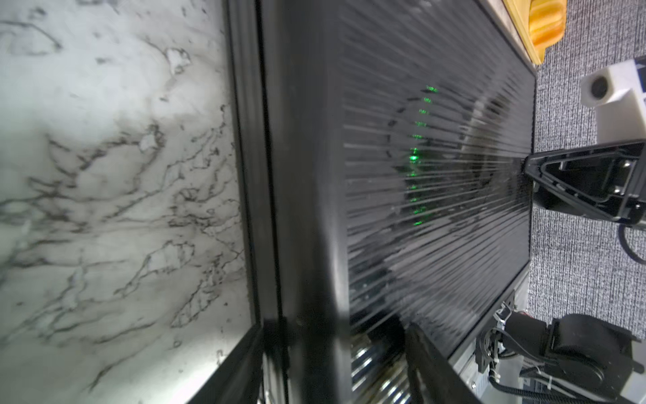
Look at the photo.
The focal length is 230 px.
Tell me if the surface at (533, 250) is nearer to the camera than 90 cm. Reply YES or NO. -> YES.
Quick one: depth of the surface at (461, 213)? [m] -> The depth is 0.131 m.
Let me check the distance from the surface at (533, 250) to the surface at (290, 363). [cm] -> Straight line: 74.1 cm.
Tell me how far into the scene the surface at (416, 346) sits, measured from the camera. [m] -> Close to 0.077 m.
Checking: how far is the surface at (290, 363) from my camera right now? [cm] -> Close to 7.3 cm.
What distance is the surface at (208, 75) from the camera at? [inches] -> The surface at (208, 75) sits about 3.6 in away.
